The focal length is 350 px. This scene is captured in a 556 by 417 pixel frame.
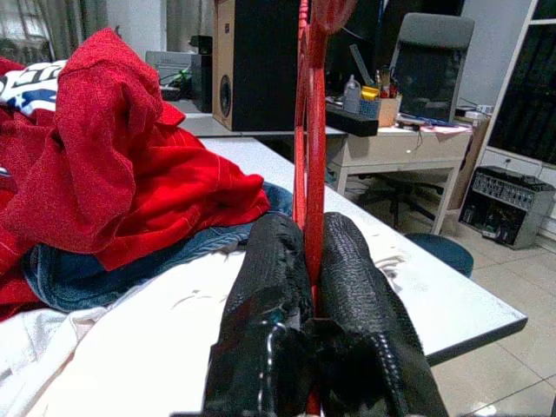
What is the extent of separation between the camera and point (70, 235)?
0.666 ft

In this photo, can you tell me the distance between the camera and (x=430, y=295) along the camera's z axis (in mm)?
341

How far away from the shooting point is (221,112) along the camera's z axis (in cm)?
99.0

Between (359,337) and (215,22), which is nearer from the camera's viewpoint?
(359,337)

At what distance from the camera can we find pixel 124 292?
0.26 meters

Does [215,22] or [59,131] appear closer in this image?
[59,131]

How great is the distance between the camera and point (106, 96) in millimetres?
211

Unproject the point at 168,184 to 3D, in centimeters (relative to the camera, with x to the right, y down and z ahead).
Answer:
(-8.8, -1.6, 28.1)

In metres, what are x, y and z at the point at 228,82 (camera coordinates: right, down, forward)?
(-0.125, -0.311, 0.886)

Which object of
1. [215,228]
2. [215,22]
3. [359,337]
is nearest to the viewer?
[359,337]

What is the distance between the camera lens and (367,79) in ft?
3.59

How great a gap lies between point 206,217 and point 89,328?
0.12 meters

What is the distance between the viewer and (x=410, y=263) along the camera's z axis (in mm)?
397

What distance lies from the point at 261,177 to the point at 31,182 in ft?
0.68

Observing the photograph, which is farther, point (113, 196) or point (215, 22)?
point (215, 22)

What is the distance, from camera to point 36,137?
23.1cm

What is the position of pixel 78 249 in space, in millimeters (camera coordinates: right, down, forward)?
(-118, 26, 207)

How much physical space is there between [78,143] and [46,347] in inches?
5.05

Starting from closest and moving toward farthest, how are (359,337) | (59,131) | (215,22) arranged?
1. (359,337)
2. (59,131)
3. (215,22)

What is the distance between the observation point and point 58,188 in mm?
202

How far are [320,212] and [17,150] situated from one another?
0.811 feet

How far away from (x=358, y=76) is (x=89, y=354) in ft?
3.62

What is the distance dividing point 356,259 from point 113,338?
20.1cm
